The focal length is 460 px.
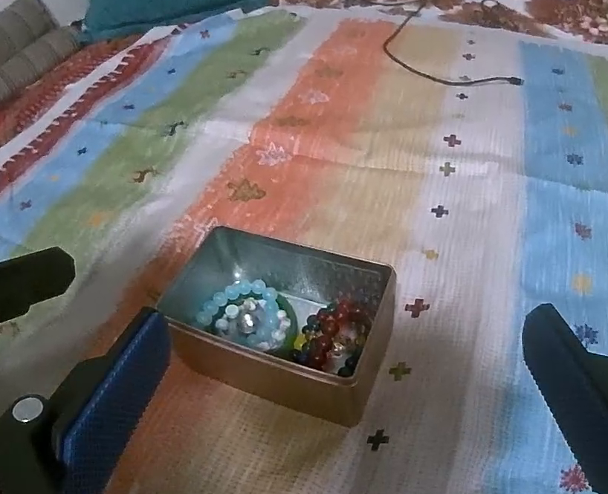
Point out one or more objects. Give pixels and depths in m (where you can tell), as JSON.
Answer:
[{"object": "open metal tin", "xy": [356, 397], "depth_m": 0.258}, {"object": "pale blue bead bracelet", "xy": [244, 311]}]

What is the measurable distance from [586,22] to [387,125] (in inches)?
21.43

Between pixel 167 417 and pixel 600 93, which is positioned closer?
pixel 167 417

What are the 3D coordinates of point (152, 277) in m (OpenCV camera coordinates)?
(-0.130, 0.028, 0.378)

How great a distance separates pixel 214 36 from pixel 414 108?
0.417m

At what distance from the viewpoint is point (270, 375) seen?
27.1 cm

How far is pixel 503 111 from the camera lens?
504 millimetres

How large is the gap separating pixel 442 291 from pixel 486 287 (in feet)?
0.119

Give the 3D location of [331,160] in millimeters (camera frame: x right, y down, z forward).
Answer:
(29, -91, 477)

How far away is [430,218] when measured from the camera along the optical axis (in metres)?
0.405

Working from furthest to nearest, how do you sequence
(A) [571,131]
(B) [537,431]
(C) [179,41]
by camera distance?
(C) [179,41]
(A) [571,131]
(B) [537,431]

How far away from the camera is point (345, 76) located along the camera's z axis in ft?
1.964

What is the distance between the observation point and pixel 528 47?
0.623 m

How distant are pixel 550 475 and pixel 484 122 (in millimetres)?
397

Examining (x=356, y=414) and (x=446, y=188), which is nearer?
(x=356, y=414)

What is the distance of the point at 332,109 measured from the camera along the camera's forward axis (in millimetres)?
546

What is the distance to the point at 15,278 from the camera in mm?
126

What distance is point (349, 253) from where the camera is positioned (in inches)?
15.27
